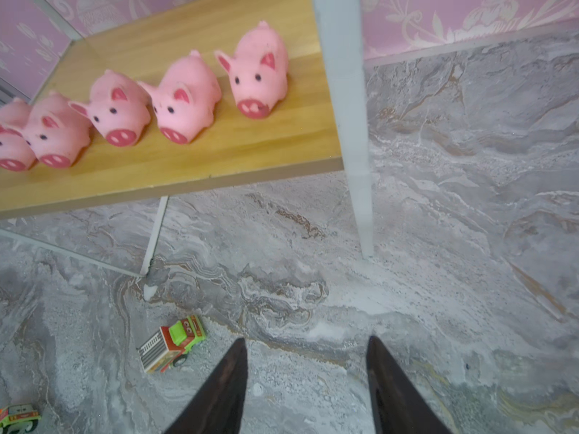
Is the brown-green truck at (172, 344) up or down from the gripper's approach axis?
down

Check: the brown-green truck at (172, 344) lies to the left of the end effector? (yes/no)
yes

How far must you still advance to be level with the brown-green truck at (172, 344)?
95 mm

